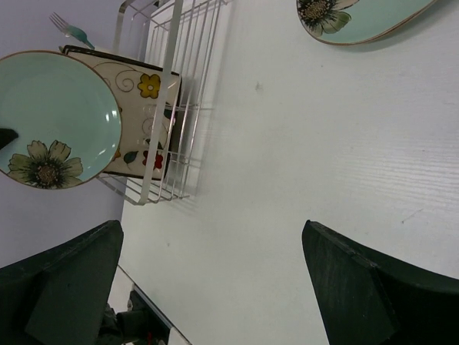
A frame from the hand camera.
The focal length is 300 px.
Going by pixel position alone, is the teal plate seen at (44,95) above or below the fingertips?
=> The teal plate seen at (44,95) appears above the fingertips in the image.
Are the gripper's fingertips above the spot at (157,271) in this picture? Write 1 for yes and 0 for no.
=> 1.
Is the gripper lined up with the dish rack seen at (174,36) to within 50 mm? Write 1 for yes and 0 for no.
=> 0
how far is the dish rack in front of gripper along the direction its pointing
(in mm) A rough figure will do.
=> 393 mm more.
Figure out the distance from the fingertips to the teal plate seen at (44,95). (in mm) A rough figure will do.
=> Around 401 mm to the teal plate seen at (44,95).
